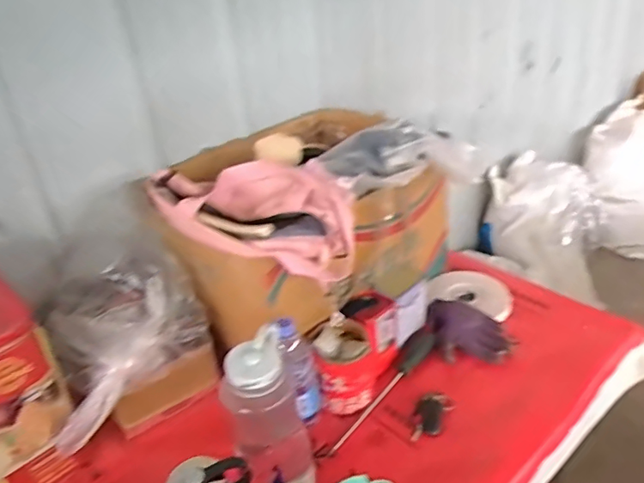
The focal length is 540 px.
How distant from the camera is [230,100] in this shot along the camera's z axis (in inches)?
47.52

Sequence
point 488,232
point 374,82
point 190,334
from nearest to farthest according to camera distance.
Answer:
point 190,334
point 374,82
point 488,232

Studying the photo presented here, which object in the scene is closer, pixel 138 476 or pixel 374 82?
pixel 138 476

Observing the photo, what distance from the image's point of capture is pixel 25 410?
76.6 cm

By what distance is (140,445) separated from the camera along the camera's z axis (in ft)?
2.965

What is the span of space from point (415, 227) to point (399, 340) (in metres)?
0.214

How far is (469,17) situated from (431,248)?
91.1 centimetres

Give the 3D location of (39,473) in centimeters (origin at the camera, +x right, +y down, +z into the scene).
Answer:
(-42.4, 34.8, 81.0)

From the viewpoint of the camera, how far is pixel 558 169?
2034 mm

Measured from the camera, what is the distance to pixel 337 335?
2.944ft

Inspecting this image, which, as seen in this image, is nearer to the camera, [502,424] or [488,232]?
[502,424]

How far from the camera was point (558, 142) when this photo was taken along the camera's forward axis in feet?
8.375

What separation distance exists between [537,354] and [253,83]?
2.637ft

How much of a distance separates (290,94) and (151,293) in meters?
0.646

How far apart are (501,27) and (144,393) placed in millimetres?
1601

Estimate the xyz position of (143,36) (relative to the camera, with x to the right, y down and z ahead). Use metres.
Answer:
(-0.291, -0.334, 0.879)

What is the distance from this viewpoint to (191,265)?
93.2 cm

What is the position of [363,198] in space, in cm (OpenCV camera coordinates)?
(6.7, -7.0, 86.5)

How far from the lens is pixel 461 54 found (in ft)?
5.588

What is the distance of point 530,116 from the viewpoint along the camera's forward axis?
7.396ft

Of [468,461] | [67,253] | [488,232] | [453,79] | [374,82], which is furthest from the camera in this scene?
[488,232]

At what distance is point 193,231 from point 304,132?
0.565 meters

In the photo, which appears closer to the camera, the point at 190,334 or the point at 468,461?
the point at 468,461
